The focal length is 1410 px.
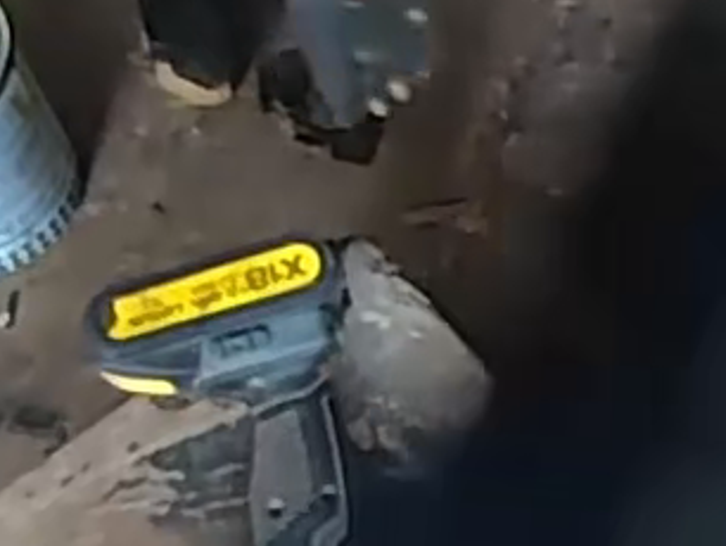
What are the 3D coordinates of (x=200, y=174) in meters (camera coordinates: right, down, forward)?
(-0.138, -0.084, 1.219)

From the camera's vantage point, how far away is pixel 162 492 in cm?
62.9

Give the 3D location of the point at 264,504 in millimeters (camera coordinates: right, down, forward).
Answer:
(-39, 92, 567)

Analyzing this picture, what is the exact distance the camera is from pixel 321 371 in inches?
22.78

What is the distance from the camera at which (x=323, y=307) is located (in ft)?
1.895

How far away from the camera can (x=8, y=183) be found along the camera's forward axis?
1112mm

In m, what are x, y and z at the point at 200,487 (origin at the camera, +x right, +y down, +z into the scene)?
(-0.071, 0.094, 0.628)

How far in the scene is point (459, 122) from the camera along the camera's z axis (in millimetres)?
1214

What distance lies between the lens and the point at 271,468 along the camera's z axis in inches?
22.33

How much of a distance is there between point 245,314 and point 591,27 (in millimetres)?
766

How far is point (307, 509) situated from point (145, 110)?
0.749m

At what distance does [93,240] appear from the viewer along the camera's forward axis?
118.5 centimetres

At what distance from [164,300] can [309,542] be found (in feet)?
0.366

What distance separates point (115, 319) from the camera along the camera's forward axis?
56.4cm

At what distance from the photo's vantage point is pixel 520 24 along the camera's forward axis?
4.069 feet
